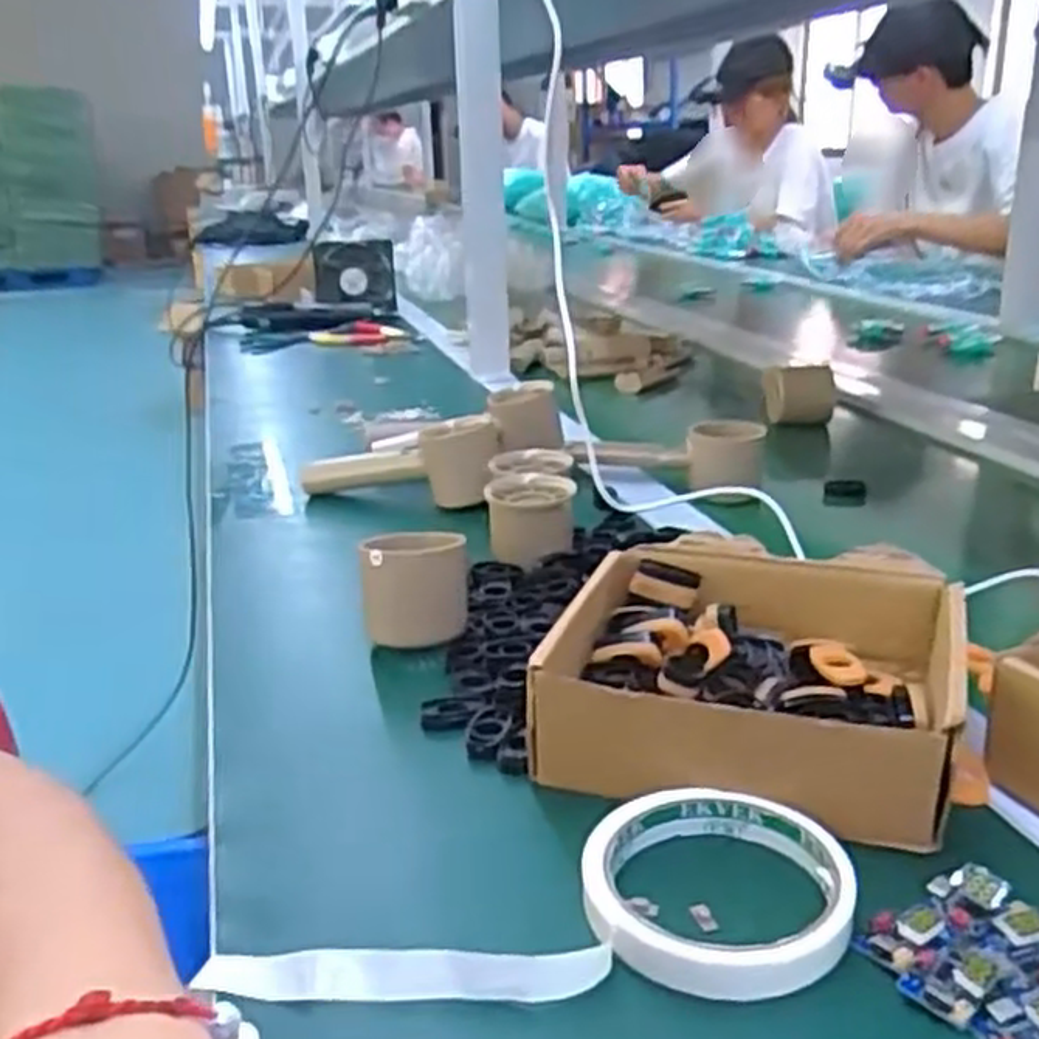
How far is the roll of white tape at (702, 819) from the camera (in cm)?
36.7
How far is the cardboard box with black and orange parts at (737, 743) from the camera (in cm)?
46.4
